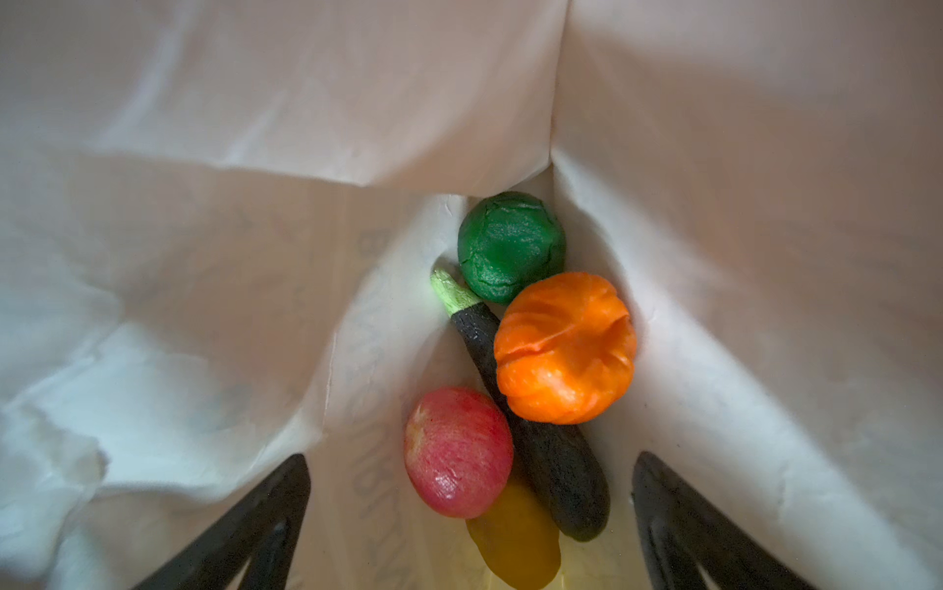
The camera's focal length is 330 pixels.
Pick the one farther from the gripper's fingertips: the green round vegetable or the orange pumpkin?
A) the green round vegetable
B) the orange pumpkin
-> A)
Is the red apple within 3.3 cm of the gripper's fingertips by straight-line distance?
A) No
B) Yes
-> A)
